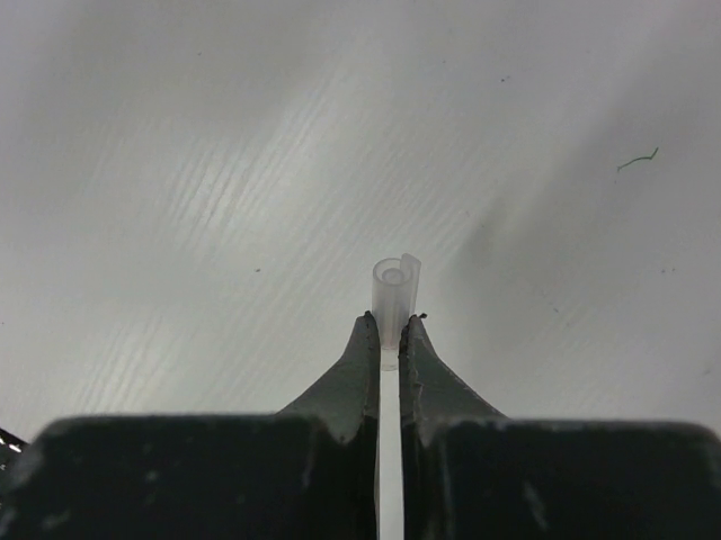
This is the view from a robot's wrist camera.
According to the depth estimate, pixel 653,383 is 8.6 inches from the camera.
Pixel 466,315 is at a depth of 8.8 inches.
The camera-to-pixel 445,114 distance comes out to 7.7 inches.
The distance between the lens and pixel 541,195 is 7.9 inches.
